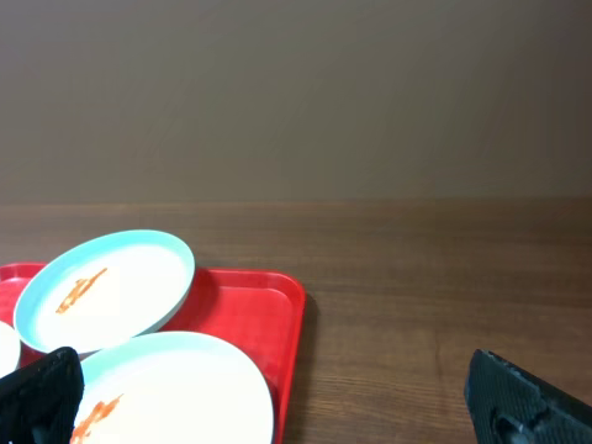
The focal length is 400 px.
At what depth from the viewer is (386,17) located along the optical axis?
1.624 feet

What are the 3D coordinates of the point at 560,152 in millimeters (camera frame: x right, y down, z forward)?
(351, -93, 548)

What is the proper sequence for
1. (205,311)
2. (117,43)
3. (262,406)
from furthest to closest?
(117,43)
(205,311)
(262,406)

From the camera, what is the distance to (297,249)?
503 millimetres

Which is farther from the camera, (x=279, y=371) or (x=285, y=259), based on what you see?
(x=285, y=259)

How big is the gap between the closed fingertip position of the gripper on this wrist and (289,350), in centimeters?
25.8

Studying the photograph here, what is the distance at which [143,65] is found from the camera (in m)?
0.554

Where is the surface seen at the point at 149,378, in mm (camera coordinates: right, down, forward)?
(-121, 129, 323)

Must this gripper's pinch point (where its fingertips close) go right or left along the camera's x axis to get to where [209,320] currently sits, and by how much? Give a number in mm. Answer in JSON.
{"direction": "left", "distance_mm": 80}

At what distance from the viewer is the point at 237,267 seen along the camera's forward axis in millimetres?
476

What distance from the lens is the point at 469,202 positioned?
0.584 meters

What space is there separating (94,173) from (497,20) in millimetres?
617

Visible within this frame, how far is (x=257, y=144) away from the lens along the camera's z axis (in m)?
0.591

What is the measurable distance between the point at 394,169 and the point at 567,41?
24.8 cm

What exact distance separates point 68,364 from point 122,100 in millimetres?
578

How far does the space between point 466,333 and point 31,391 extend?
14.00 inches

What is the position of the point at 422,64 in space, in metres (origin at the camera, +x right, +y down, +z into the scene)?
(0.160, -0.200, 0.516)

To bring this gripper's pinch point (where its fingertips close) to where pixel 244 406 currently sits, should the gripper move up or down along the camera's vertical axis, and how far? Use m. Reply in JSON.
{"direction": "down", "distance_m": 0.100}

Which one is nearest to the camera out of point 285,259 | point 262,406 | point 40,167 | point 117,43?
point 262,406

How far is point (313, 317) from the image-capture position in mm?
390

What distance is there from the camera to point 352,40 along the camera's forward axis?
511mm

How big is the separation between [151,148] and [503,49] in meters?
0.502

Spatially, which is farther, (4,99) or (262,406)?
(4,99)

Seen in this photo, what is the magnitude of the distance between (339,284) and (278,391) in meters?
0.152

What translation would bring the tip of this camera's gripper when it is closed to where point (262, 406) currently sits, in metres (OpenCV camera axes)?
(-0.019, 0.096, 0.187)

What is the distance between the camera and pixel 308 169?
601mm

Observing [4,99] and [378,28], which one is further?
[4,99]
